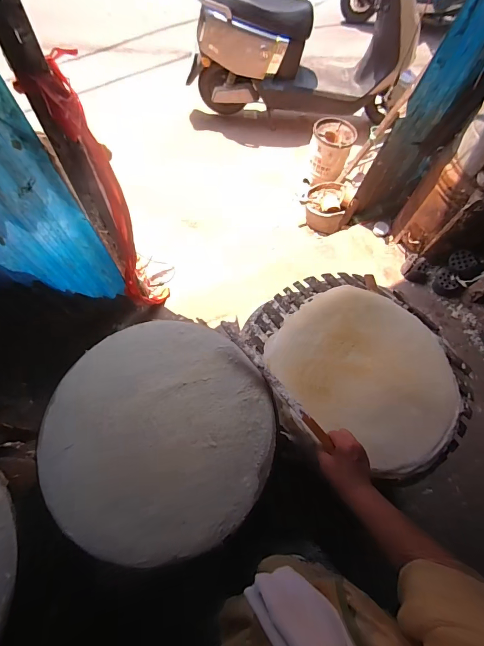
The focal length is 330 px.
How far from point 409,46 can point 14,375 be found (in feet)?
8.782

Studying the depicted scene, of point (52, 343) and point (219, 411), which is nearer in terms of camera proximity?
point (219, 411)

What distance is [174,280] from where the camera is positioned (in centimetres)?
165.1

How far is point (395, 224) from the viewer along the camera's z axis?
5.613 ft

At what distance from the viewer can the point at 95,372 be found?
1.869ft

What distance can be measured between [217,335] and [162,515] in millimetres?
304

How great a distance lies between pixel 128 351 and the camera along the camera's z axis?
1.939ft

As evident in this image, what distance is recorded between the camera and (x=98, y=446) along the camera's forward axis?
0.521 m

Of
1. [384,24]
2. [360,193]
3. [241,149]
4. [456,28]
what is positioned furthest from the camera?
[241,149]

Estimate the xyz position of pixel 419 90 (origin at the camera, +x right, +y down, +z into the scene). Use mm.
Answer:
(641, -841, 1206)

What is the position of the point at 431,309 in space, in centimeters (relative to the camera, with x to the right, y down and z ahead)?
(92.1, -6.5, 162.4)

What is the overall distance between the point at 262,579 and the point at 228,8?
104.84 inches

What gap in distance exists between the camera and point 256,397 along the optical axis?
0.579 meters

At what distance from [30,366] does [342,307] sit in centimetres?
112.6

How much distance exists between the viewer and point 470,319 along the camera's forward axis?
158.0cm

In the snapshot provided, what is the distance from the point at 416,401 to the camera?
2.229 ft

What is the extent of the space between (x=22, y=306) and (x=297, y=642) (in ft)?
4.056

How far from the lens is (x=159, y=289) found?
1.621 meters

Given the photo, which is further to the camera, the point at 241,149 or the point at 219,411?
the point at 241,149

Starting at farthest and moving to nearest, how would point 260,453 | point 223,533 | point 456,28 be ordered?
point 456,28 → point 260,453 → point 223,533

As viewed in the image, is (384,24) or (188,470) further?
(384,24)

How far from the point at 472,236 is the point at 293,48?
1.669m

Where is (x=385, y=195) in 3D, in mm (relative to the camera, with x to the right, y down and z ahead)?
(746, -661, 1734)
